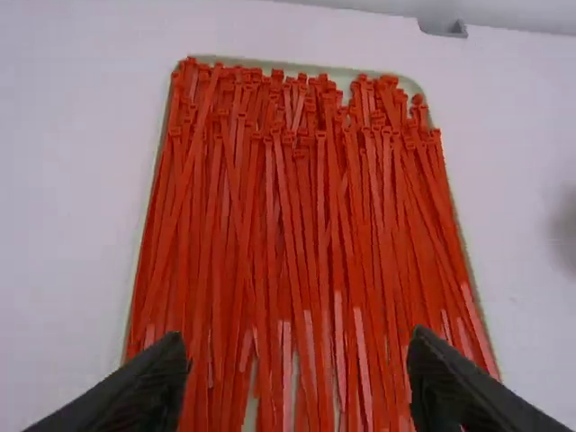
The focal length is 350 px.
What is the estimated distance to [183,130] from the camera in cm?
30.4

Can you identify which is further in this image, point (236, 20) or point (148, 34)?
point (236, 20)

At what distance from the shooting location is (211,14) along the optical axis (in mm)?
402

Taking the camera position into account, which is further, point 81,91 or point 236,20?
point 236,20

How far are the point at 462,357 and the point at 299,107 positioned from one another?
0.980 ft

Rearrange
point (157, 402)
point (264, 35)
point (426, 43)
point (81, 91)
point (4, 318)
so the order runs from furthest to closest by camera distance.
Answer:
point (426, 43)
point (264, 35)
point (81, 91)
point (4, 318)
point (157, 402)

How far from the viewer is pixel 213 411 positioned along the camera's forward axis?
0.219m

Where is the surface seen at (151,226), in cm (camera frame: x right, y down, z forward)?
(-11.0, 0.5, 26.7)

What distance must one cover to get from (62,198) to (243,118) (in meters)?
0.160

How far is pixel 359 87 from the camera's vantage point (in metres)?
0.369

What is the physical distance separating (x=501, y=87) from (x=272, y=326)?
1.287 feet

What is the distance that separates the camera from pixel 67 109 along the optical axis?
311 millimetres

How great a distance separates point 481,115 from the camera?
1.281 feet

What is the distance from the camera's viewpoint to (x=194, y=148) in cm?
29.7

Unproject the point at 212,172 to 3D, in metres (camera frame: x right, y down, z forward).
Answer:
(-0.069, -0.039, 0.292)

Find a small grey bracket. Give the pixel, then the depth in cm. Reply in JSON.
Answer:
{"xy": [443, 31], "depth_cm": 46.7}

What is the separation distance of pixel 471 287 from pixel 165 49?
373 millimetres

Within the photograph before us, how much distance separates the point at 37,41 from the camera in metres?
0.343
